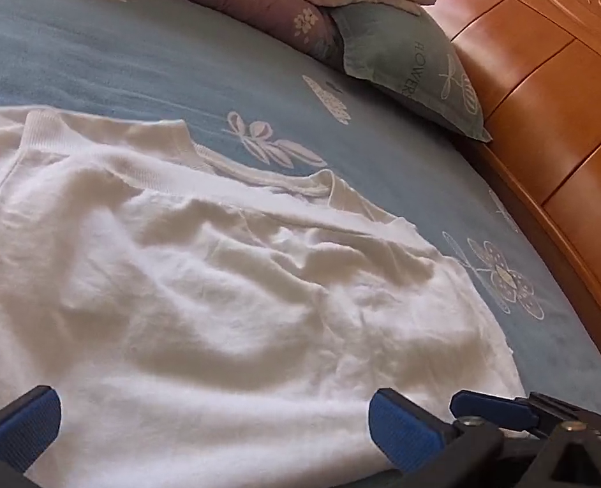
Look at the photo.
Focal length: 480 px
Is it the case that the spot at (418, 23) is closer to the camera than the spot at (36, 235)? (Y/N) Answer: N
Tell me the distance from the viewpoint to the spot at (335, 82). I need it in cm. Digits only. Answer: 84.2
farther from camera: the spot at (465, 295) or the spot at (595, 134)? Answer: spot at (595, 134)
the depth at the spot at (256, 40) in cm? Digits only. Answer: 76.0
Less than 20 cm between the lens and the spot at (507, 395)? (Y/N) Answer: N
The spot at (36, 235) from the spot at (335, 82), distance in cm? Digits only. Answer: 74.2
